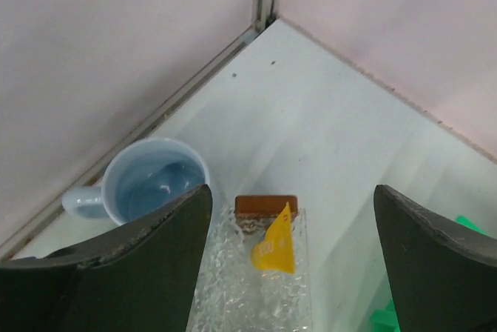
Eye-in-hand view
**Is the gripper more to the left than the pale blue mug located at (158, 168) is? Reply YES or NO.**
NO.

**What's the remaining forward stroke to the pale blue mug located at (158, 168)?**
About 134mm along the axis.

